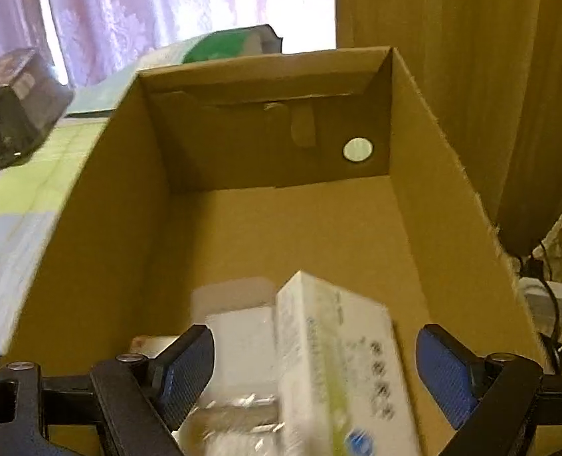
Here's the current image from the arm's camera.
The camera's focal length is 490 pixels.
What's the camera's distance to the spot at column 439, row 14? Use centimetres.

The camera is 60.7 cm from the spot at column 439, row 14.

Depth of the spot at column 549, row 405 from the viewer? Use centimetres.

Looks like 7.7 cm.

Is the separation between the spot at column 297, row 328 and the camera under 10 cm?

No

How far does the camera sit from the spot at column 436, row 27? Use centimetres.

It's roughly 62.1 cm from the lens.

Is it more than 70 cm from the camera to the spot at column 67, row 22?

Yes

